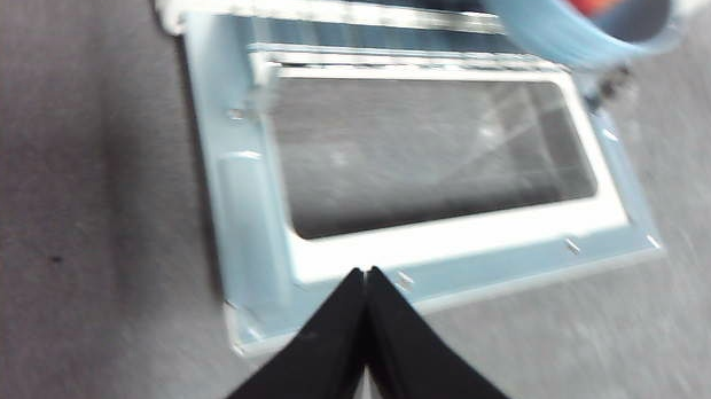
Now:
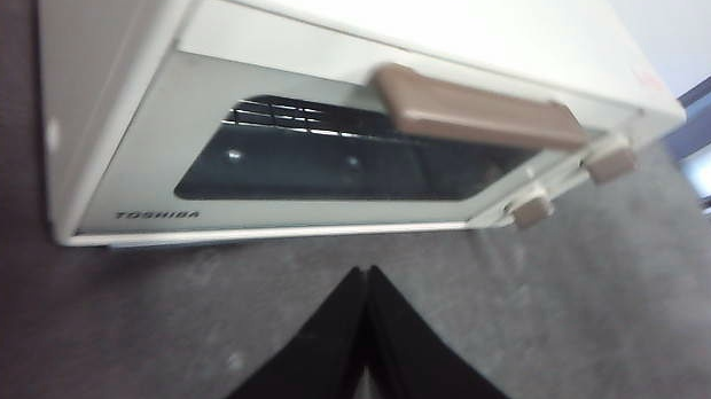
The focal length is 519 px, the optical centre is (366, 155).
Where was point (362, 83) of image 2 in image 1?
out of view
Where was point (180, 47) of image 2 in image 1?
out of view
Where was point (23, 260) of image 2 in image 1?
[150, 55]
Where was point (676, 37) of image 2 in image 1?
out of view
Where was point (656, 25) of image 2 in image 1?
out of view
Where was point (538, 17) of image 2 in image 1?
out of view
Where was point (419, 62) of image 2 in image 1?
out of view
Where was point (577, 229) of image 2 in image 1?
[706, 69]
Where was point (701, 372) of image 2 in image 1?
out of view
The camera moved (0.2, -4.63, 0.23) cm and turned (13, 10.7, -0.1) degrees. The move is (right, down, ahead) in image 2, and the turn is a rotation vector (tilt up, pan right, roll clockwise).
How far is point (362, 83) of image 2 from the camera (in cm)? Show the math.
In image 1: out of view, so can't triangulate
Depth ~ 20.7 cm
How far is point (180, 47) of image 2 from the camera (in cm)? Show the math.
In image 1: out of view, so can't triangulate
Depth ~ 16.2 cm
